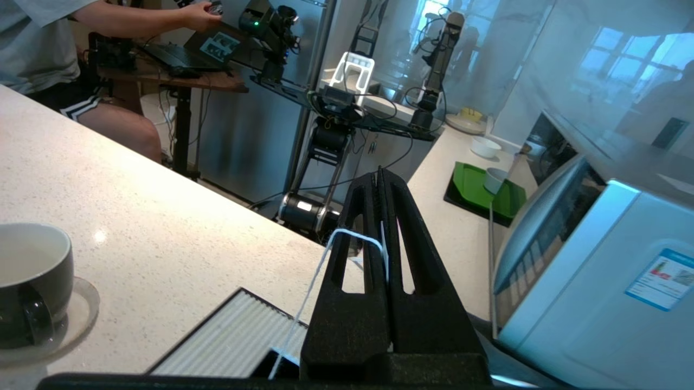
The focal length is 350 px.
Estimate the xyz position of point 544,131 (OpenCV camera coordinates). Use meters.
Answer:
(0.394, -0.127, 0.697)

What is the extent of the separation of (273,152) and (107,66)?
2.562 ft

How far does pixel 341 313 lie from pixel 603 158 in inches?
20.31

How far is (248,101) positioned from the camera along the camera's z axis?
5.734 feet

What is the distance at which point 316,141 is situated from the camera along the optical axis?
1368 mm

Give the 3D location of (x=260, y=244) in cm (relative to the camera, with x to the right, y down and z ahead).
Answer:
(-13.8, 7.8, 55.0)

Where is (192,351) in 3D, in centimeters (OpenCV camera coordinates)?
(-9.9, 10.0, 22.0)

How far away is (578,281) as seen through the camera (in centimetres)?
42.7

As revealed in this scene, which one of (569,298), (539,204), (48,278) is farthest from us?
(539,204)

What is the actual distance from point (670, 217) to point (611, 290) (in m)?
0.105

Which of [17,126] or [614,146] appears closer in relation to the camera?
[614,146]

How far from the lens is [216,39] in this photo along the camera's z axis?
1.556m

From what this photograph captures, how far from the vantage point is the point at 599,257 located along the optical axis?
41.1 cm

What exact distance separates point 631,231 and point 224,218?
560 millimetres

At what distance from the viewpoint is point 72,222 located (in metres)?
0.487

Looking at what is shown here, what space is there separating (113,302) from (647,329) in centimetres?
63.5

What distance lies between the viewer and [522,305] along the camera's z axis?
459 millimetres

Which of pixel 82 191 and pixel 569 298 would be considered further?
pixel 82 191

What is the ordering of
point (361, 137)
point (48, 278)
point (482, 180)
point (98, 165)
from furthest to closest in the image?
point (361, 137), point (482, 180), point (98, 165), point (48, 278)

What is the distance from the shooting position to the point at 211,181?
2051mm

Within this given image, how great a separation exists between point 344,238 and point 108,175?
0.647m

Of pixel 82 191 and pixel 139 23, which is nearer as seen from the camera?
pixel 82 191

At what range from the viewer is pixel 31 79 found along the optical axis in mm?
1116
